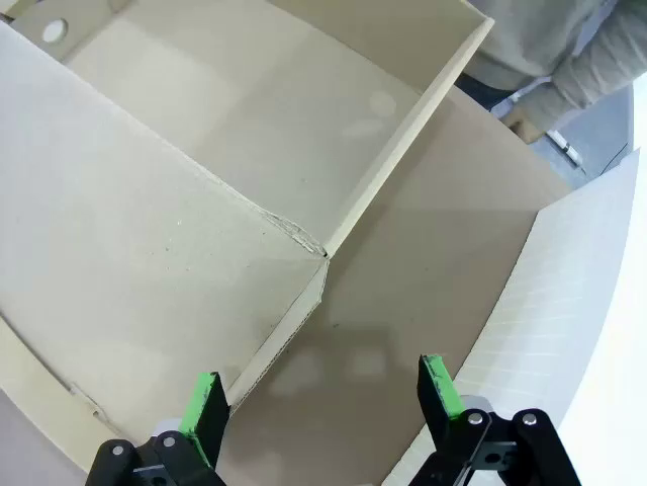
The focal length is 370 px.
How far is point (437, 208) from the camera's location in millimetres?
297

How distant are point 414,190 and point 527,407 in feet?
0.625

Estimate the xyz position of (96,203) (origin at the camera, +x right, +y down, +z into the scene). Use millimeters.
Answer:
(-120, -25, 167)

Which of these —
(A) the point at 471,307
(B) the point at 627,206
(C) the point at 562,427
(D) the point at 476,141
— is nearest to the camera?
(C) the point at 562,427

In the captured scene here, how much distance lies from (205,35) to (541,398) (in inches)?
15.15

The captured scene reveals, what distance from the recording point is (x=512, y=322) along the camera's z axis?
246 millimetres

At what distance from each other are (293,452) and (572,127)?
1.910 metres

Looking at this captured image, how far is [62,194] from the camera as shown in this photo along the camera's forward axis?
0.169 m

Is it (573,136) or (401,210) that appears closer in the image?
(401,210)

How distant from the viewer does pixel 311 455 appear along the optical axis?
0.245m

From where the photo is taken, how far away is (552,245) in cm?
25.2

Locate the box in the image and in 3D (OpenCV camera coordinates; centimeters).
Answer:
(274,112), at (-4.1, -11.4, 28.9)

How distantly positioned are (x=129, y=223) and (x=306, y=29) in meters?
0.259

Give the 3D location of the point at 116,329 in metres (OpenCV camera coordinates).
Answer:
(-0.120, 0.046, 0.186)

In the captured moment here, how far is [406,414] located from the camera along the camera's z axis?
26.1 cm

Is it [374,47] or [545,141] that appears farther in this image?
[545,141]

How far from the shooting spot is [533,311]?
0.743 ft

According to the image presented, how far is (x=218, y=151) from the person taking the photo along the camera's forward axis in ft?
0.904
